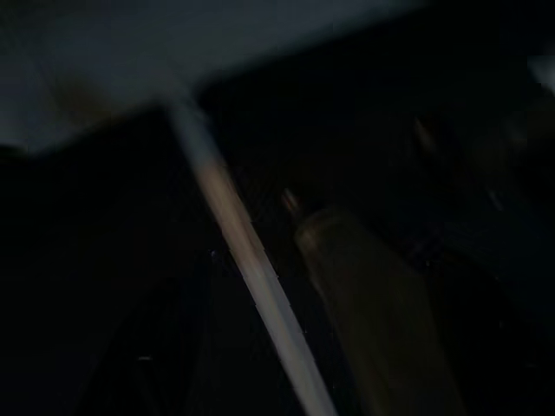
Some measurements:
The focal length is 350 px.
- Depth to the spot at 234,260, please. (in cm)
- 70.5 centimetres.
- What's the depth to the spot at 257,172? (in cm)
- 67.5 centimetres.
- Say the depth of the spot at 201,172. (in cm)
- 67.5 centimetres.
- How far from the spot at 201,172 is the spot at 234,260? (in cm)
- 18.5 centimetres.
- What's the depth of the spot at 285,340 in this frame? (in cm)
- 74.7 centimetres.
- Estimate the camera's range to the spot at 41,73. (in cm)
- 65.3 centimetres.
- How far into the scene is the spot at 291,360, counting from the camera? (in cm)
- 75.5 centimetres.
